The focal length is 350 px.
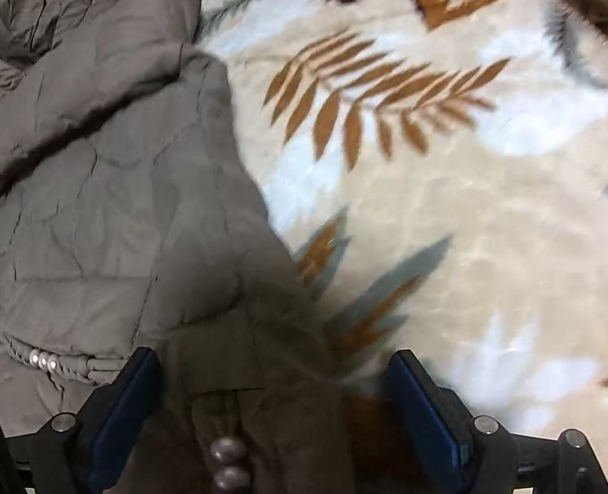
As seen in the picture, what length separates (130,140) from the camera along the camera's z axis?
19.6 centimetres

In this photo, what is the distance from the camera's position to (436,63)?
197 millimetres

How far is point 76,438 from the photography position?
0.188ft

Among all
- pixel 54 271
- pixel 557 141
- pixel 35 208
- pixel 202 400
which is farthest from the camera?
pixel 35 208

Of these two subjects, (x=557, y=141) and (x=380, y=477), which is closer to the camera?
(x=380, y=477)

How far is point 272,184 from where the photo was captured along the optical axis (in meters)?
0.187

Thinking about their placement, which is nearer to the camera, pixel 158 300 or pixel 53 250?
pixel 158 300

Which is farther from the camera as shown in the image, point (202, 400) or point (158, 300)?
point (158, 300)

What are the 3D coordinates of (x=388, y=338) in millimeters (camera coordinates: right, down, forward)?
(33, 35, 128)

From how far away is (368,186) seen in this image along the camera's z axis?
0.165m

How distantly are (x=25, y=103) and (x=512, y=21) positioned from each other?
42.7 cm

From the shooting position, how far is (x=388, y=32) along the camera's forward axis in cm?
22.4

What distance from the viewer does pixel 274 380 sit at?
101 millimetres

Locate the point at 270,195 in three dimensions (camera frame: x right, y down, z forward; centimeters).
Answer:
(-1.8, -2.7, 18.4)

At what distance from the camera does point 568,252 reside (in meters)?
0.119

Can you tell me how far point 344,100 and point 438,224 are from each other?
4.12 inches

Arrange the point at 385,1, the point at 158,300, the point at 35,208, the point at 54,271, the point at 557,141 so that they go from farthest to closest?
the point at 385,1 → the point at 35,208 → the point at 54,271 → the point at 557,141 → the point at 158,300

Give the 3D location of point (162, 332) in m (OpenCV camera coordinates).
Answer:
(-0.051, 0.031, 0.115)

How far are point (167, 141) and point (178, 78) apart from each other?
79mm

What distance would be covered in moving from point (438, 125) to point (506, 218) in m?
0.066

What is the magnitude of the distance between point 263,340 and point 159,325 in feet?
0.134

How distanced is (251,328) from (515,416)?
102mm

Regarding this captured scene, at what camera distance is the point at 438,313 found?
0.125 meters
